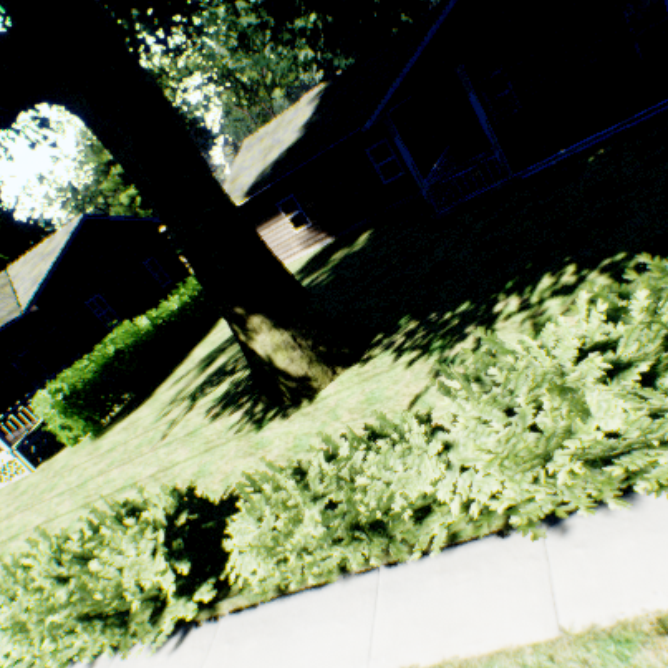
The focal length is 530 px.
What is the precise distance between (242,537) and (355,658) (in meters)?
2.28

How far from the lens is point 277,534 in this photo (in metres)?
6.04

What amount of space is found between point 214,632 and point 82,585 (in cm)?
197

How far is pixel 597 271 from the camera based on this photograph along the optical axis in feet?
27.5

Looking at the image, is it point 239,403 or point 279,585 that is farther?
point 239,403

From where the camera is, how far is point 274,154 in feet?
79.9

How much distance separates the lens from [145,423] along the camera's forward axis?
16263 mm

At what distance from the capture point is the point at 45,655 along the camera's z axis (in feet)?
24.9

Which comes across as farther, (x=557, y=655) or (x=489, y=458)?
(x=489, y=458)

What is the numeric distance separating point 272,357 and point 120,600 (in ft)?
16.7

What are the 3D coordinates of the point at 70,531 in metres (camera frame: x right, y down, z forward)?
(-5.80, 4.41, 12.18)

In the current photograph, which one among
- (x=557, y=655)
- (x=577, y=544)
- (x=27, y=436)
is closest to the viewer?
(x=557, y=655)

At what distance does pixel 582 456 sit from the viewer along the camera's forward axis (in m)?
4.40

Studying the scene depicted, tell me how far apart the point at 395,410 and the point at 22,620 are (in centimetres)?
595

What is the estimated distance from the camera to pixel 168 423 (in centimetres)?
1490

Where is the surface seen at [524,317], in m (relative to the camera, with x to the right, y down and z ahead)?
(3.15, -0.26, 8.49)

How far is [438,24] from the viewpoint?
1373cm

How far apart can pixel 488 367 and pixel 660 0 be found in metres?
27.2

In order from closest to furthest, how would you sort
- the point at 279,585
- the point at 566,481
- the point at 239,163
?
the point at 566,481 < the point at 279,585 < the point at 239,163

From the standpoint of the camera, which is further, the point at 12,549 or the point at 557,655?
the point at 12,549

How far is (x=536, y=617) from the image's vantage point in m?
4.11

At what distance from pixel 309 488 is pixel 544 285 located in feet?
18.1

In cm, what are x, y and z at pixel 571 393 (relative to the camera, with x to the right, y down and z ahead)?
(219, 56, 471)
